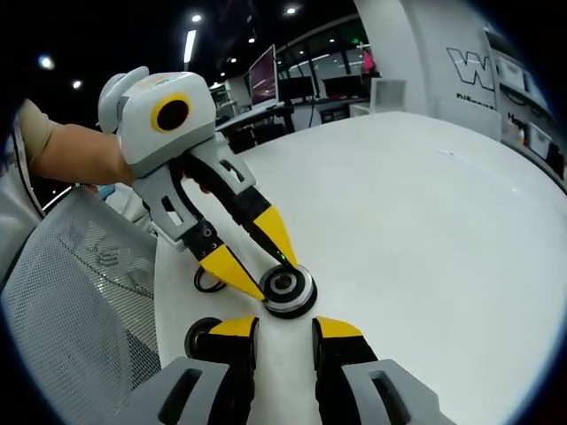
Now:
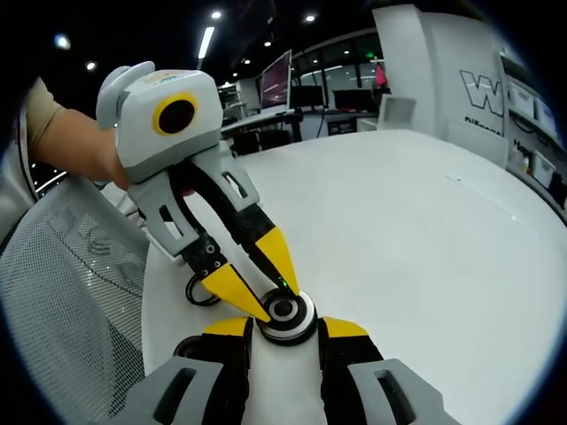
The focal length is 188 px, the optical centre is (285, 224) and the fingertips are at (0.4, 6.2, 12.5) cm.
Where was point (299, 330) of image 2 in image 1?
[299, 302]
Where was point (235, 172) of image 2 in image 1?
[232, 159]
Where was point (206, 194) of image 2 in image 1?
[206, 181]
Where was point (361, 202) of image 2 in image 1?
[353, 182]
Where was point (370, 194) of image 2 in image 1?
[362, 174]
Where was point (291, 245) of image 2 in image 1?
[288, 226]
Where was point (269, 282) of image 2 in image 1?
[269, 257]
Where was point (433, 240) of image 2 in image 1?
[427, 212]
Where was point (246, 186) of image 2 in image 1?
[243, 171]
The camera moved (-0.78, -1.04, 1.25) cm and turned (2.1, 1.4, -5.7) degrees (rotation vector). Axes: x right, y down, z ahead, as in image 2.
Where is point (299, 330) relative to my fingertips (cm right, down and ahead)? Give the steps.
Same point in image 1: (299, 302)
Lens distortion: too large to triangulate
Estimated depth ≈ 10.7 cm
Right of the camera ≈ 0.9 cm
Down from the camera ≈ 6.8 cm
From the fingertips = (right, down, depth) − fingertips = (0.9, 6.8, 10.7) − (0.4, 6.2, 12.5) = (0.5, 0.6, -1.8) cm
Would the fingertips close on that exact spot? yes
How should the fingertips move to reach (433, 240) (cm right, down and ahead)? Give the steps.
Same point in image 1: (427, 212)
Lens distortion: too large to triangulate
Estimated depth ≈ 16.7 cm
Right of the camera ≈ 17.1 cm
Down from the camera ≈ 1.8 cm
From the fingertips = (right, down, depth) − fingertips = (17.1, 1.8, 16.7) − (0.4, 6.2, 12.5) = (16.7, -4.4, 4.2) cm
Would the fingertips close on that exact spot? no
